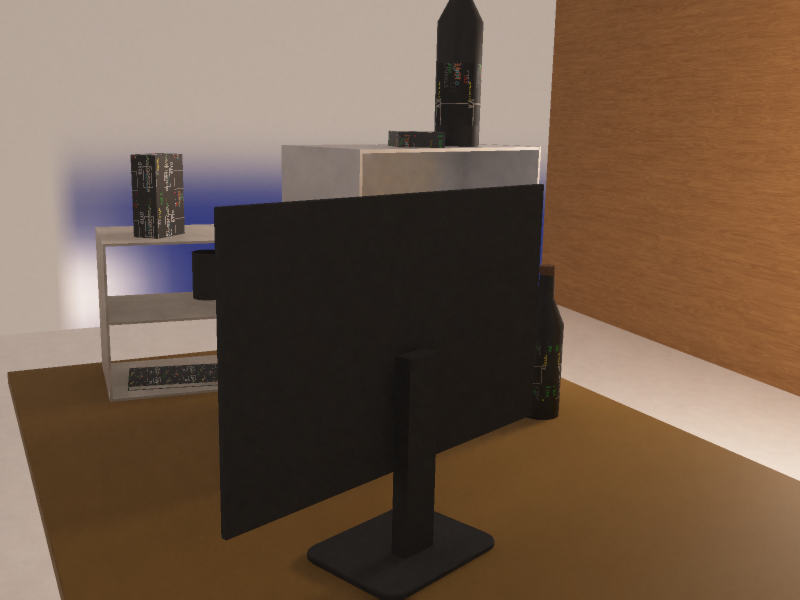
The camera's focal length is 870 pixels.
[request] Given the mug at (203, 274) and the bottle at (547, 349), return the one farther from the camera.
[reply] The mug.
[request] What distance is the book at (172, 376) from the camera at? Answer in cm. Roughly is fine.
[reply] Approximately 188 cm.
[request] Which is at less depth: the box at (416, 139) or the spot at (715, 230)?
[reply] The box at (416, 139).
